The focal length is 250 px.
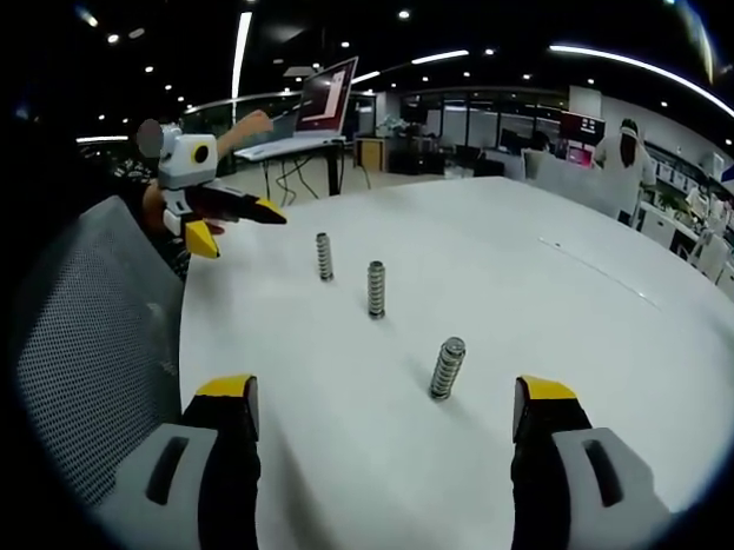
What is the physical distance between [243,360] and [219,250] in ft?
0.91

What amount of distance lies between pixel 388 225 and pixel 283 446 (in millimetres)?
388

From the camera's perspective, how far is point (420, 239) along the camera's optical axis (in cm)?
39.5

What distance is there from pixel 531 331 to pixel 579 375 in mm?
72

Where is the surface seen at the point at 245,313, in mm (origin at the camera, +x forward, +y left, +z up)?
(250, 133, -43)

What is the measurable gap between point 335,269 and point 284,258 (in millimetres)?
88

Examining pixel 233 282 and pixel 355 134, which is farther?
pixel 355 134

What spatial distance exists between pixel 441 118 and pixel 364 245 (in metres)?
5.45

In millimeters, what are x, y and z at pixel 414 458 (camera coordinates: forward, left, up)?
(125, -29, -117)

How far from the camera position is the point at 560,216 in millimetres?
545

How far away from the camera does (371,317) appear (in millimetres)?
244

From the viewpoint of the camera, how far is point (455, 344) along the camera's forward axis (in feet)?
0.45

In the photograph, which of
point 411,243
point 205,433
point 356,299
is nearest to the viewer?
point 205,433

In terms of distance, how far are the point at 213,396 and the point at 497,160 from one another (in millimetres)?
4925

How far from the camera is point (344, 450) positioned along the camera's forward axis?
0.13 metres

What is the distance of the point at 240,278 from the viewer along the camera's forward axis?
12.22 inches

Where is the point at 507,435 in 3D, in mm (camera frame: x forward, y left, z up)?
(128, -97, -113)

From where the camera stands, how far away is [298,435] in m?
0.14

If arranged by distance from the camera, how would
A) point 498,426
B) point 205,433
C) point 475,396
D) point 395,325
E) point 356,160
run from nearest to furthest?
point 205,433 → point 498,426 → point 475,396 → point 395,325 → point 356,160

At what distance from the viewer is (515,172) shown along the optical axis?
11.729 feet

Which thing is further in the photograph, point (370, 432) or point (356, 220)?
point (356, 220)

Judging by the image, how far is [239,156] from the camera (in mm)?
570

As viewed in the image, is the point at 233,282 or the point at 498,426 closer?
the point at 498,426
